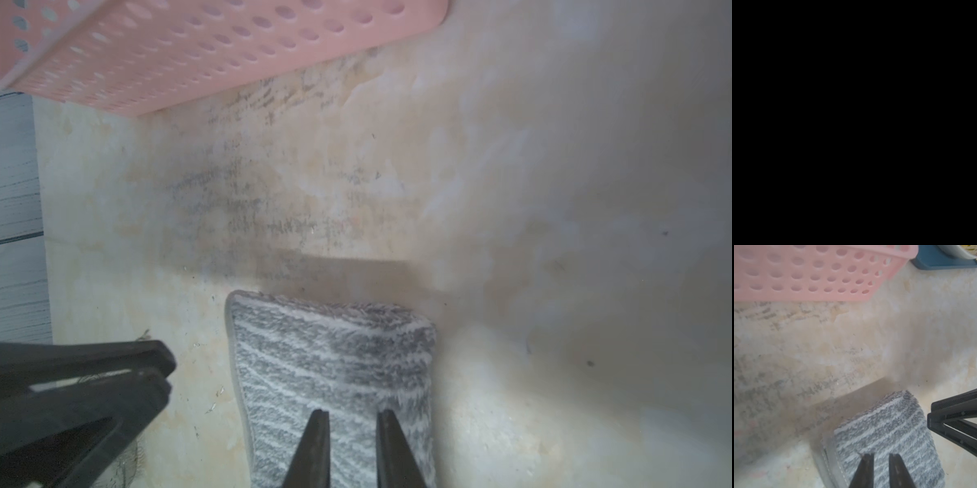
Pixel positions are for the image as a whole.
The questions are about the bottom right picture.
Seen from the hand camera, aiming at the pink basket @ column 775, row 268 calls for a shift up.
Compared with the jaws, the pink basket @ column 775, row 268 is off to the left.
The along-axis distance from the fingertips to the pink basket @ column 775, row 268 works out to 0.059 metres.
